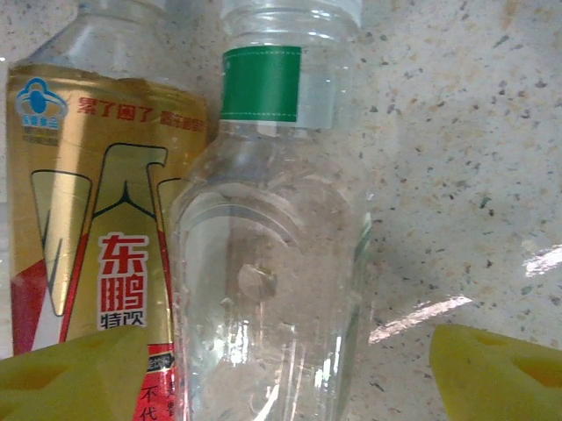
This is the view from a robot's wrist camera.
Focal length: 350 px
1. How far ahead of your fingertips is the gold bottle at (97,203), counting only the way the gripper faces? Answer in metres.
About 0.027 meters.
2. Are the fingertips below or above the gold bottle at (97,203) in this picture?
Below.
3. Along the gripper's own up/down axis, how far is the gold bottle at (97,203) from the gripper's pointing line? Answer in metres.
0.029 meters up.
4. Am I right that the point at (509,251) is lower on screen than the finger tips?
No.
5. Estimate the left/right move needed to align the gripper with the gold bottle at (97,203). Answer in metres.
0.058 meters left.
